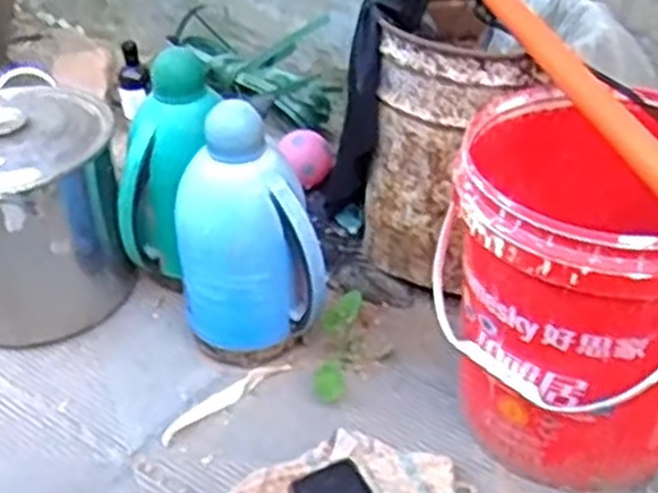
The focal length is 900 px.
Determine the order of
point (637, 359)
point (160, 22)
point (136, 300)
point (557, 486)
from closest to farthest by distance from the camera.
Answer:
point (637, 359) < point (557, 486) < point (136, 300) < point (160, 22)

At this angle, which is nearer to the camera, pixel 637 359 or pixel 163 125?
pixel 637 359

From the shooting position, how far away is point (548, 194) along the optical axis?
1087mm

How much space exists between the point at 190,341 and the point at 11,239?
0.270 meters

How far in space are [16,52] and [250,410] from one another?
131.5 centimetres

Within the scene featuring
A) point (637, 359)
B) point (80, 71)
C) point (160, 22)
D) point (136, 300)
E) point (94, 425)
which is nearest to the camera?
point (637, 359)

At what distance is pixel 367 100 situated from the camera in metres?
1.211

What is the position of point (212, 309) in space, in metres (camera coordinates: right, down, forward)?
(-0.146, 0.079, 1.131)

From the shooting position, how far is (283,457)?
1.057 m

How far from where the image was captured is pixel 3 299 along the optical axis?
1.169 m

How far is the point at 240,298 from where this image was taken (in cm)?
112.0

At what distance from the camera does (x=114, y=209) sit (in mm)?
1230

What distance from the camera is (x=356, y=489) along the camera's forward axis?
989 millimetres

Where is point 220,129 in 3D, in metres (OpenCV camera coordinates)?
(-0.127, -0.136, 1.042)

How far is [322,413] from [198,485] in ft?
0.560

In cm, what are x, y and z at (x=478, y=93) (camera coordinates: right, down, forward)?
(18.5, -19.0, 110.3)

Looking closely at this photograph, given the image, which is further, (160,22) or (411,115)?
(160,22)

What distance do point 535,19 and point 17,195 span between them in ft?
2.167

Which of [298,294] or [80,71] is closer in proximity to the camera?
[298,294]

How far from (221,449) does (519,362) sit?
374 mm

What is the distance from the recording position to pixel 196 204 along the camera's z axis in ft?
3.510

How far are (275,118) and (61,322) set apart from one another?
2.066 ft

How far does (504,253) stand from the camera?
0.837m
